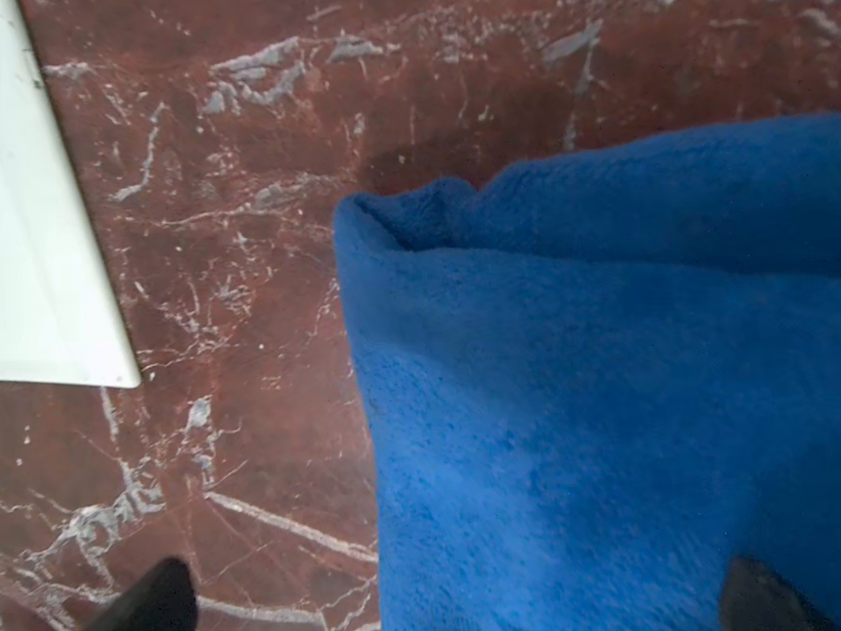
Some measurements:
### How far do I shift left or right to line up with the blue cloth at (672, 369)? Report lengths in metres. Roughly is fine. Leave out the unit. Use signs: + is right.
+0.04

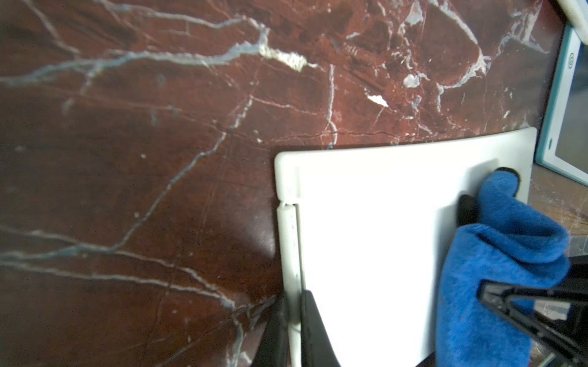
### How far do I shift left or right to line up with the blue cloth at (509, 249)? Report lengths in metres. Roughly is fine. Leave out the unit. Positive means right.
+0.13

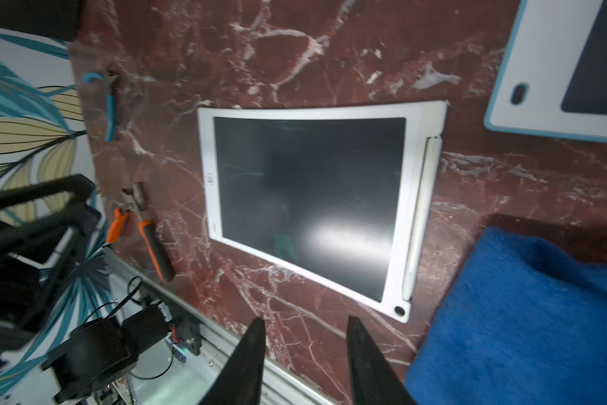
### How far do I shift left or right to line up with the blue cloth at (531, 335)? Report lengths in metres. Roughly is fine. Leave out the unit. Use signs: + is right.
+0.12

